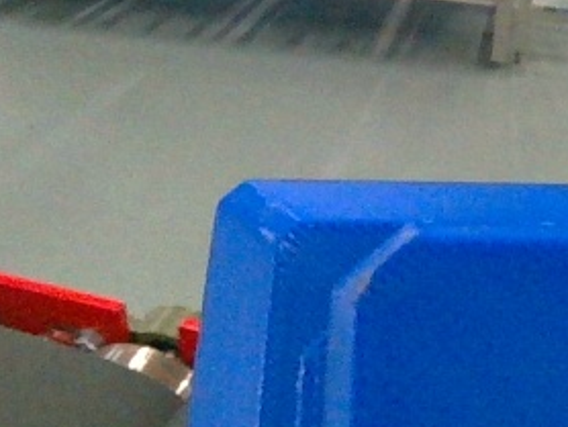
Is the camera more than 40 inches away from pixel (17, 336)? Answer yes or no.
no
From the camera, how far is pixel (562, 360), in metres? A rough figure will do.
0.06 metres
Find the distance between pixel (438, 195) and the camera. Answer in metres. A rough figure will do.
0.07 metres
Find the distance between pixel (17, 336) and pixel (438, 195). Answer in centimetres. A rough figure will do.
41 centimetres
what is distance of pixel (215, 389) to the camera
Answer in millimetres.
64 millimetres
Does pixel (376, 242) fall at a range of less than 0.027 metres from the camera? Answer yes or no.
no
